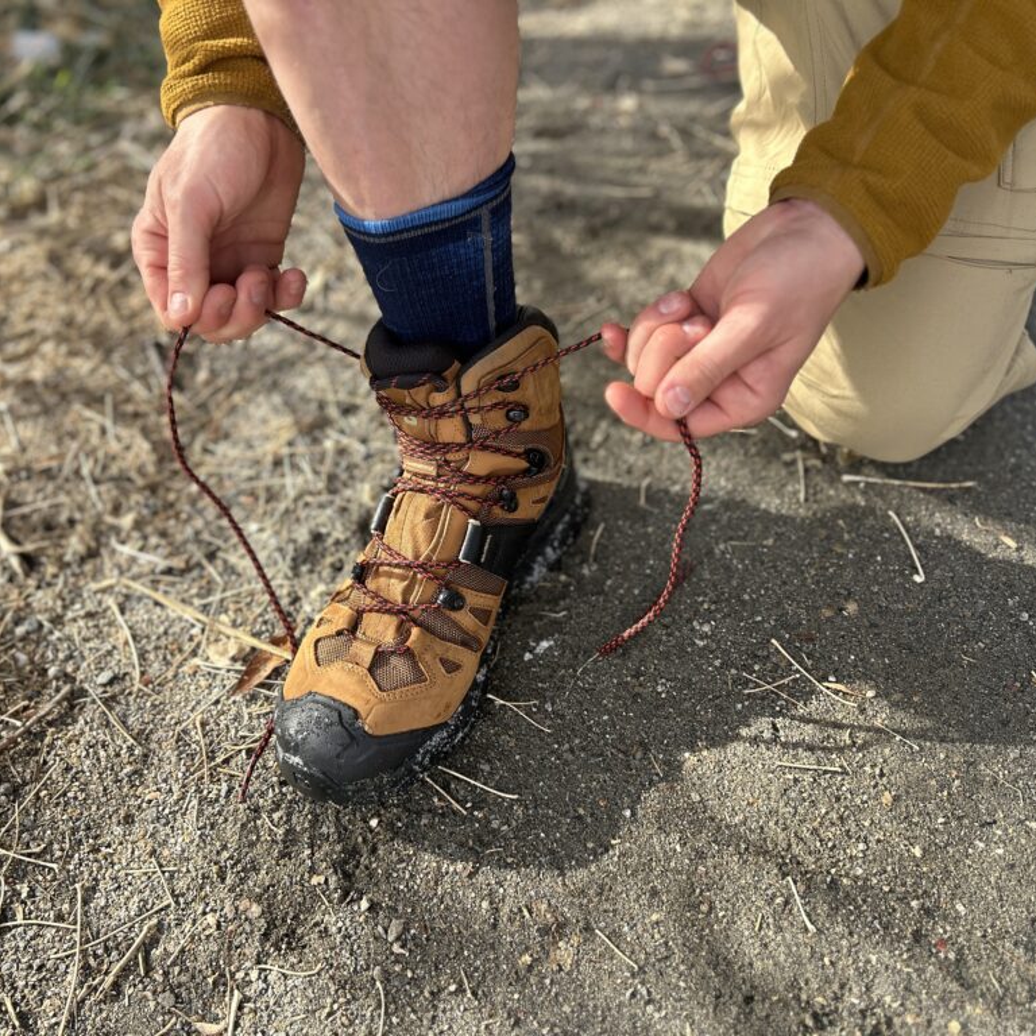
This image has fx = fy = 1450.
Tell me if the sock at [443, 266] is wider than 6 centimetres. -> yep
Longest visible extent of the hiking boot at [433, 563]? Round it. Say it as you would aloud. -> thirty-three centimetres
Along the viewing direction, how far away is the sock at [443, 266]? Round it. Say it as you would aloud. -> eighty-five centimetres
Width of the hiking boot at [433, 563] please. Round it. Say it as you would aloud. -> ten centimetres
